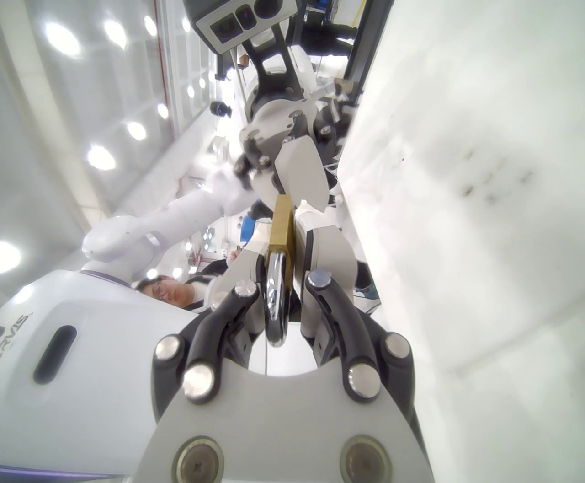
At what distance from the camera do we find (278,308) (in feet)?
0.280

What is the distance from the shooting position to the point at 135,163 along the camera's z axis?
3902mm

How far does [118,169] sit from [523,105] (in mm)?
4704

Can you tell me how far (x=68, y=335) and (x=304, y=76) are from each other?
0.427 metres

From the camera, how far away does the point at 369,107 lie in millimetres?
419

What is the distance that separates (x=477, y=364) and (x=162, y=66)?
575.0 centimetres

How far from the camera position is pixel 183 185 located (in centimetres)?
507.0

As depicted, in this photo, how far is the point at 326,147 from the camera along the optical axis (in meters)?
0.168

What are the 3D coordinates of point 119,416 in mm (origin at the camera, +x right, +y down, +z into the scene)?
(-201, 215, 237)

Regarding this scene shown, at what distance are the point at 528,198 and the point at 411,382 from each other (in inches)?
6.20

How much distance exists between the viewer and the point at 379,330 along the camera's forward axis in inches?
2.98

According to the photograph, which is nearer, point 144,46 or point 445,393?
point 445,393

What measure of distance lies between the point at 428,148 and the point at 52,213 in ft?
13.311

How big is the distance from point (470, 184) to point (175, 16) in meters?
6.015

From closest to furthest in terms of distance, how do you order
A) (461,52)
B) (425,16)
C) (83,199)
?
(461,52)
(425,16)
(83,199)

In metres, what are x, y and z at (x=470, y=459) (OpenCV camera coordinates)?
(0.134, 0.168, 0.143)

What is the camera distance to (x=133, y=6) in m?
3.103

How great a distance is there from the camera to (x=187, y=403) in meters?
0.054

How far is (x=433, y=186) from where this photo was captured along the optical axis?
22.6cm

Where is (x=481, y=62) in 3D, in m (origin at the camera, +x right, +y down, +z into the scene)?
(0.170, -0.152, 0.178)

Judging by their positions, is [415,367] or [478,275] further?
[415,367]

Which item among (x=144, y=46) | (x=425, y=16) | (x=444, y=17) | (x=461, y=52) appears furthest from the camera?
(x=144, y=46)

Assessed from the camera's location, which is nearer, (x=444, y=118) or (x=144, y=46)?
(x=444, y=118)
